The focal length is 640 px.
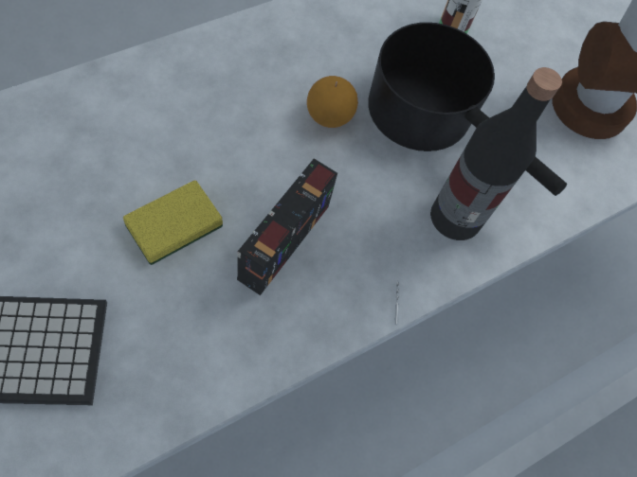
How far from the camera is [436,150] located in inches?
38.61

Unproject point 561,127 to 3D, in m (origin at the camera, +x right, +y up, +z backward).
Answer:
(0.385, 0.176, -1.032)

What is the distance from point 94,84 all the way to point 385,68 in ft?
1.471

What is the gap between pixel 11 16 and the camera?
1.887 meters

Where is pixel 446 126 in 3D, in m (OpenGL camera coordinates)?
(0.183, 0.160, -0.924)

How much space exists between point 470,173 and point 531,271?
3.314 feet

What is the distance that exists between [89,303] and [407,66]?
0.612 metres

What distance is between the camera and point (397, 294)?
86.6cm

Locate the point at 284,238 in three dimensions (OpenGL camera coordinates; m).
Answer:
(-0.041, -0.001, -0.783)

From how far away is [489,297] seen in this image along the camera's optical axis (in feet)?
5.463

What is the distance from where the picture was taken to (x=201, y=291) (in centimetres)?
83.8

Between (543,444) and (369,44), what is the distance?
0.721 meters

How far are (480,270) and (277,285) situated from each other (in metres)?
0.283

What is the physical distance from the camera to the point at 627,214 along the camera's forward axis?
1.831 metres

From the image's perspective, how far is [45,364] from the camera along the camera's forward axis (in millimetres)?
756

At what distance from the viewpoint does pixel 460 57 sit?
1002mm

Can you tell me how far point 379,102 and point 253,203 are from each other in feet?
0.784

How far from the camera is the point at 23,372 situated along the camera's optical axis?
749 millimetres
